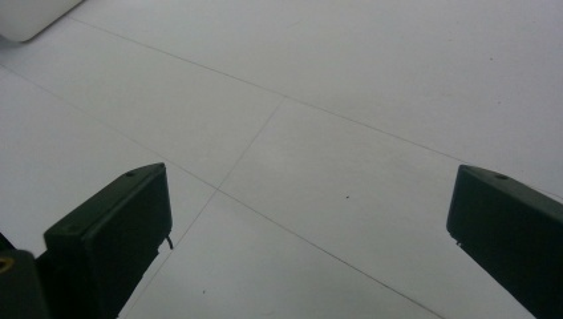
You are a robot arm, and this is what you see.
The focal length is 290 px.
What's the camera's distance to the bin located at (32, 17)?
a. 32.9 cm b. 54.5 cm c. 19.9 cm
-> a
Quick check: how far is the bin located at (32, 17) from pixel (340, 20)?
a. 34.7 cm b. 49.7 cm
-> a
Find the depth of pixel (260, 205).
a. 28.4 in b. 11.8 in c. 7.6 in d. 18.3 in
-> c
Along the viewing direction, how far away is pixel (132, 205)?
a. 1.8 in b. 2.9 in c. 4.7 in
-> b
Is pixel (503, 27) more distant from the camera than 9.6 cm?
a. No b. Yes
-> b
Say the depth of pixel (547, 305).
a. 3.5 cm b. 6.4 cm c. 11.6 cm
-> b
